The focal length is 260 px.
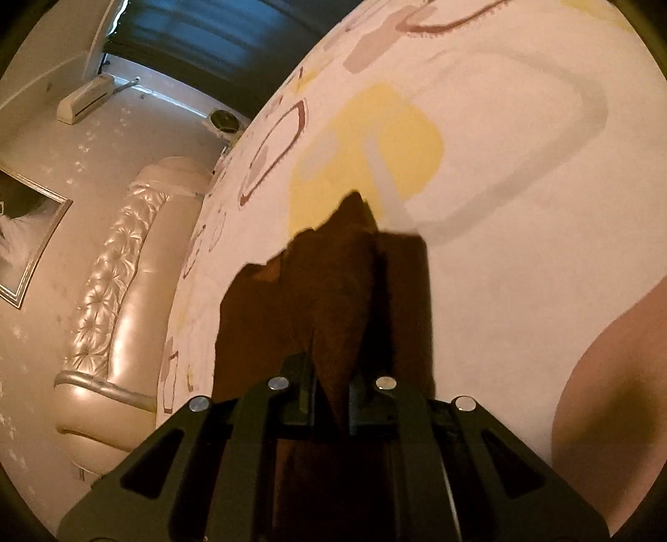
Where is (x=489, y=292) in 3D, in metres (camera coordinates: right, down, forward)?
(0.069, 0.010, 0.098)

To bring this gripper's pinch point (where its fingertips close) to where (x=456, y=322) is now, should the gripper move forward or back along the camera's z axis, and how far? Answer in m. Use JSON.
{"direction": "back", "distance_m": 0.022}

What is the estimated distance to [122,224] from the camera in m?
1.129

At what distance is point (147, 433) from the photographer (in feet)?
2.229

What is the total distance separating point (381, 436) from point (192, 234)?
150.8 cm

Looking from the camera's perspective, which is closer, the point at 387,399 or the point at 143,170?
the point at 387,399

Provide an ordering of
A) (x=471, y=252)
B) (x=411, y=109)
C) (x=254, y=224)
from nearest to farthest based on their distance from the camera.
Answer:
(x=471, y=252) < (x=411, y=109) < (x=254, y=224)

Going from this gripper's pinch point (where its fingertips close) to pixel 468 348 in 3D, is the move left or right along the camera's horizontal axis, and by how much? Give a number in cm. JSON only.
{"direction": "right", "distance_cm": 5.8}

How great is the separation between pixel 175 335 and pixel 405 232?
0.911m

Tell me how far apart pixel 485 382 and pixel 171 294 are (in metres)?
1.326

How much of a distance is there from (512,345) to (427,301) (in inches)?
1.87

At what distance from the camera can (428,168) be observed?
0.151m

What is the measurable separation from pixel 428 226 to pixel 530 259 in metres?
0.063

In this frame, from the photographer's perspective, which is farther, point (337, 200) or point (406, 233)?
point (337, 200)

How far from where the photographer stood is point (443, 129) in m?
0.148

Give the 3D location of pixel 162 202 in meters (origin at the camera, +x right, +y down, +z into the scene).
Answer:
(-1.072, -0.420, 1.312)

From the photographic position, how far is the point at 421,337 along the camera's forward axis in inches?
4.29

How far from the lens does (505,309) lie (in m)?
0.090

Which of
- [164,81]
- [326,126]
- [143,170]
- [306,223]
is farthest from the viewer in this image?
[164,81]

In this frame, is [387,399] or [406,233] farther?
[406,233]

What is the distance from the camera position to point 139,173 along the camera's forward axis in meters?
1.382

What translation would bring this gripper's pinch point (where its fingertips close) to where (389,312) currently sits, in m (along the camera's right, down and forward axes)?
(0.024, -0.017, -0.017)

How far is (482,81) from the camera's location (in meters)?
0.126

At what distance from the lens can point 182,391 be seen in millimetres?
498

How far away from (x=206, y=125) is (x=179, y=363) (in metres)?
2.368

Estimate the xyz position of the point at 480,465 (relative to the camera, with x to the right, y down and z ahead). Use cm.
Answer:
(3.5, 4.6, 4.0)

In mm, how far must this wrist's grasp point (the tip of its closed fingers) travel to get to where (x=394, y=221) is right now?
84
